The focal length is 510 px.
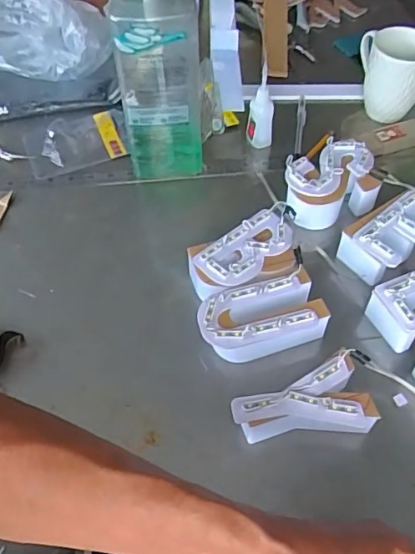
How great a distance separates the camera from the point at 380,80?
2.326 ft

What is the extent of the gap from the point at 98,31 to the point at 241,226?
44.4 cm

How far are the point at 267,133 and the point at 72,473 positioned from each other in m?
0.540

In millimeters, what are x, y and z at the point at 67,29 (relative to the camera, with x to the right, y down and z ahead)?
(-195, -343, 728)

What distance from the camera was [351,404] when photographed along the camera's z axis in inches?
17.03

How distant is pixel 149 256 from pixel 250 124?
239mm

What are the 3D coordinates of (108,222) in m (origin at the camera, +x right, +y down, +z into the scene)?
(-0.121, -0.066, 0.635)

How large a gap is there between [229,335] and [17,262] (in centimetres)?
26.4

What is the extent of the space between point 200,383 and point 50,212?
0.288 meters

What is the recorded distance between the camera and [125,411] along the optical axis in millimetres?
490

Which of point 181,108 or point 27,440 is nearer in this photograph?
point 27,440

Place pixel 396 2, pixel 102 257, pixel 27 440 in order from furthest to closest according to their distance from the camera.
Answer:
pixel 396 2
pixel 102 257
pixel 27 440

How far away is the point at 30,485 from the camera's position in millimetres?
277

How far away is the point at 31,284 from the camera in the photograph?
1.864ft

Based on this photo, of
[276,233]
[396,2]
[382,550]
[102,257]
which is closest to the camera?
[382,550]

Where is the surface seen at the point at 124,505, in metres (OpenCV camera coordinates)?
(-0.047, 0.130, 0.291)

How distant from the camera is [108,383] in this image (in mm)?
508

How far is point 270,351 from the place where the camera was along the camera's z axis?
508 mm

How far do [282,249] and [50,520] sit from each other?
0.349 m

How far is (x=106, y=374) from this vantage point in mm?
515

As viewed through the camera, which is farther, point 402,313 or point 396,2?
point 396,2

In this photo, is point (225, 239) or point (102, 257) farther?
point (102, 257)

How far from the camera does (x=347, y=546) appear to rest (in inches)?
12.51
